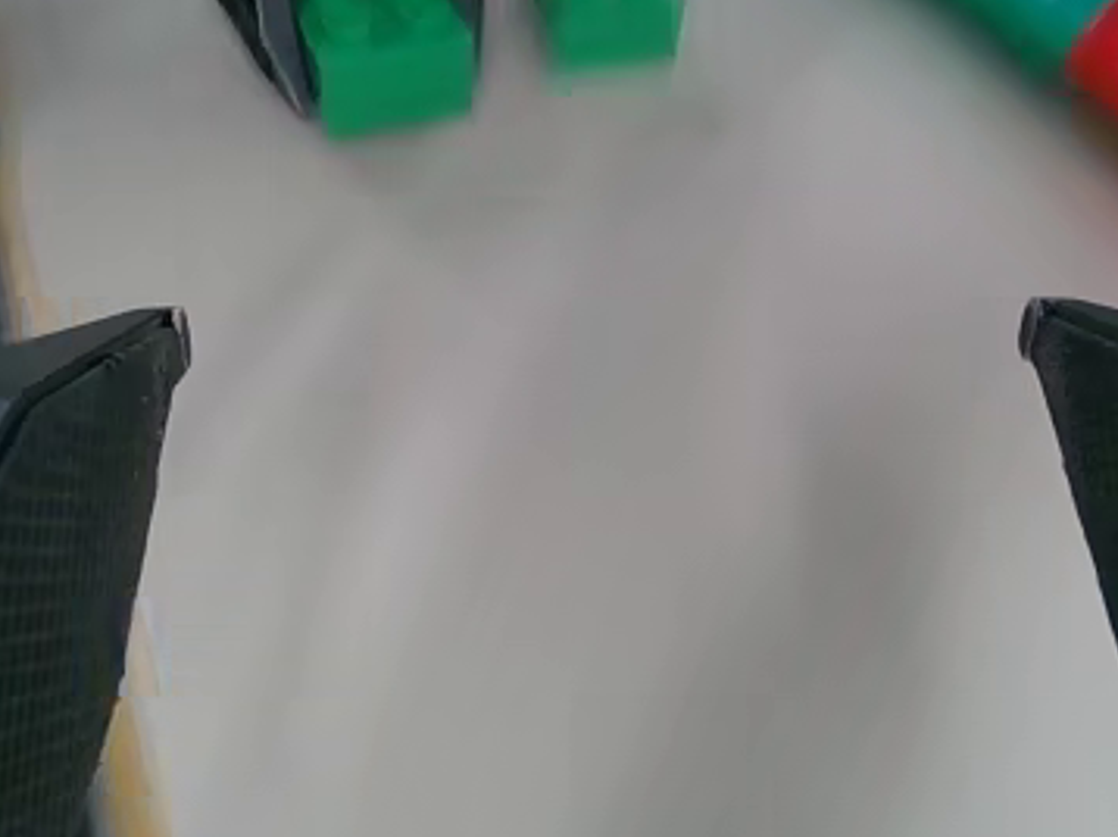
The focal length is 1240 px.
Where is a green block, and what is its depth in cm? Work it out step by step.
Position in the image: (388, 35)
Edges: (313, 61), (470, 33)
Span in the image = sqrt((470 - 313)^2 + (61 - 33)^2) = 159 px
True span ≈ 3.2 cm
Depth = focal length * true span / span in the image = 1240 * 3.2 / 159 = 25.0 cm
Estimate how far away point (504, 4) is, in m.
0.295
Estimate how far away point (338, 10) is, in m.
0.252
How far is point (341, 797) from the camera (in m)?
0.157
